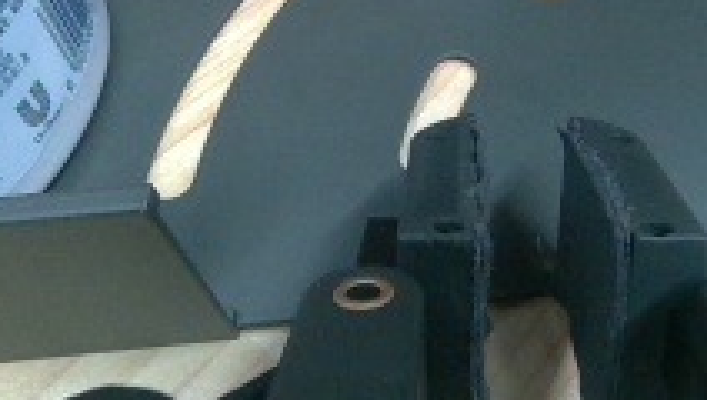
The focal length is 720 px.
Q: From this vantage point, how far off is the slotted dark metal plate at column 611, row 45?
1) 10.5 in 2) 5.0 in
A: 2
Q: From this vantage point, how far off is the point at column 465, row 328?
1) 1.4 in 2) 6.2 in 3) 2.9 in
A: 3
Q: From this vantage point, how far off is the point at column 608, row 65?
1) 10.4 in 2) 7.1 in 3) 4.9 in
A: 3
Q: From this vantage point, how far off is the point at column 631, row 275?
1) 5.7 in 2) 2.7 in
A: 2
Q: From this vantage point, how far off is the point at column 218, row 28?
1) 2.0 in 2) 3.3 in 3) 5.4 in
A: 3
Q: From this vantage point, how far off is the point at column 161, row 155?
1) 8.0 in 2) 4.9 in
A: 2
